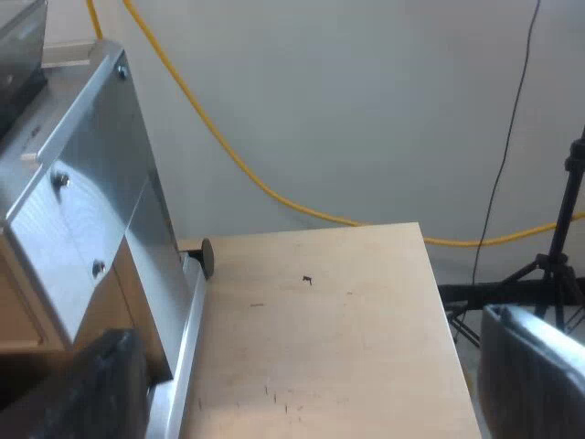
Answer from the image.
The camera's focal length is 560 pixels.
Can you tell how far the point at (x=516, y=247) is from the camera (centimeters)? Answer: 131.3
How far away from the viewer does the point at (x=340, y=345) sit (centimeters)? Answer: 61.7
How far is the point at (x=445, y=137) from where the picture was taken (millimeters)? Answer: 1124
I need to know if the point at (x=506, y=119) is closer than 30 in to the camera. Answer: nope
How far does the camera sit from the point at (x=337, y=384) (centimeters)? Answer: 57.7
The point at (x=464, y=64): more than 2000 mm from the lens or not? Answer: nope
